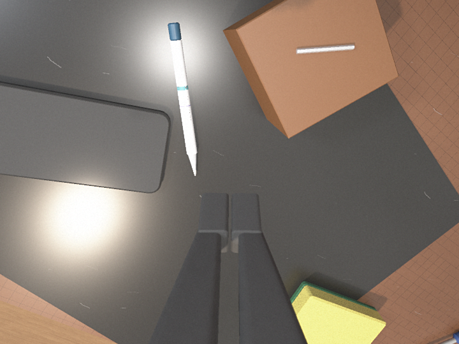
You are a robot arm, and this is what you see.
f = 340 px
How far does the sponge near [335, 316] lie from the point of view of this shot?
Around 0.366 m.

Operator check: the sponge near [335, 316] left or right of TCP?
Right.

Along the approach direction, how far must the gripper still advance to reach the pen near [183, 92]?
Around 0.158 m.

Is the pen near [183, 92] on the left or right of the gripper as seen in the photo?
Left.

How far is the point at [107, 148] displaced sideways from the gripper fingers?
Left by 0.102 m.

The point at [164, 255] or the phone near [81, 139] — which is the hand nearer to?
The phone near [81, 139].

The driver bit near [324, 49] — how far ahead of the fingertips along the approach axis?
Around 0.128 m.

The box near [311, 76] sits on which side of the fingers, left or right?
Right.

